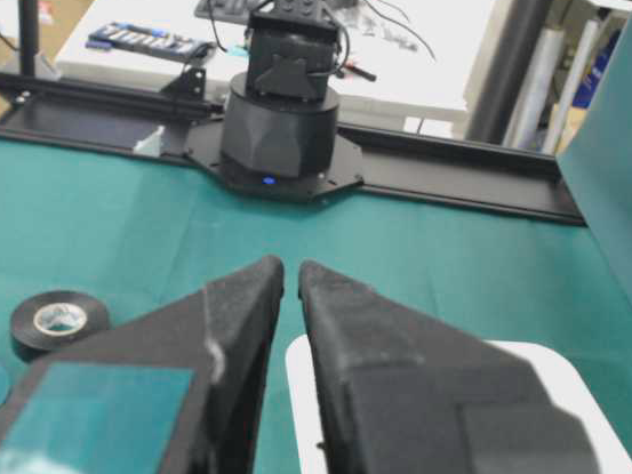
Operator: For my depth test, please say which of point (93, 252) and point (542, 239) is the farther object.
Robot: Point (542, 239).
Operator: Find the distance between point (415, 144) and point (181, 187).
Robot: Approximately 0.344 m.
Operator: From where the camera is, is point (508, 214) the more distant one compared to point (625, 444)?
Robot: Yep.
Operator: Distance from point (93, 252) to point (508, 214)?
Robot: Approximately 0.479 m.
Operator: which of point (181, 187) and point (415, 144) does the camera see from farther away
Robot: Point (415, 144).
